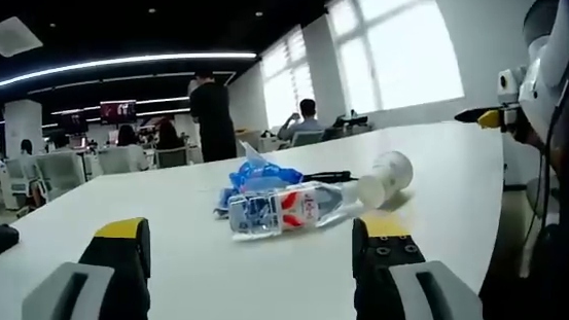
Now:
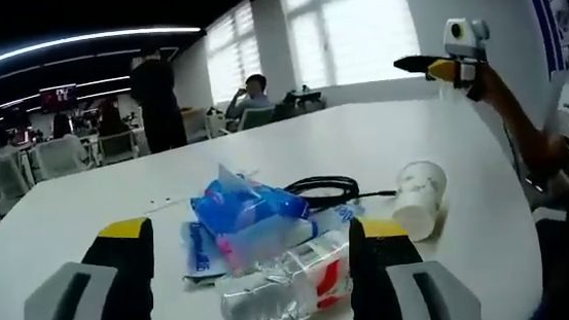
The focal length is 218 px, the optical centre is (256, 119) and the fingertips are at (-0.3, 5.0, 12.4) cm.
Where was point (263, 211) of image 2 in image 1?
[270, 173]
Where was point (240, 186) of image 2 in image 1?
[260, 162]
